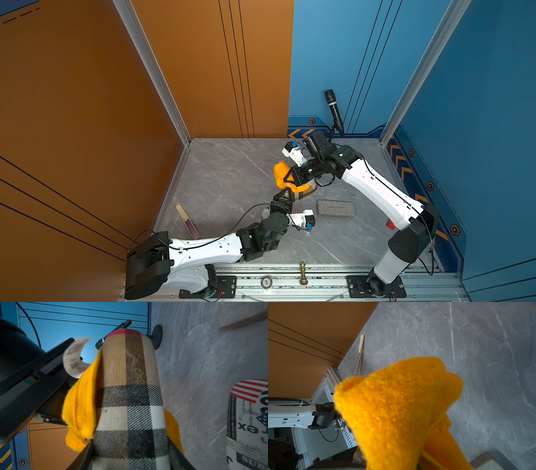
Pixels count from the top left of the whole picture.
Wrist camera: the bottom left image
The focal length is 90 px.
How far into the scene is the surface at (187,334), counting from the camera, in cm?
Looks like 31.2 cm.

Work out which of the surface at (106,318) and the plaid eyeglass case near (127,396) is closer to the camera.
The plaid eyeglass case near (127,396) is closer to the camera.

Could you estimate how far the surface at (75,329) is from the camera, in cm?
The depth is 55.9 cm.

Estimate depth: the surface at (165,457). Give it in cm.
Roughly 6.3 cm from the viewpoint.

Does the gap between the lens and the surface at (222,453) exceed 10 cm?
Yes

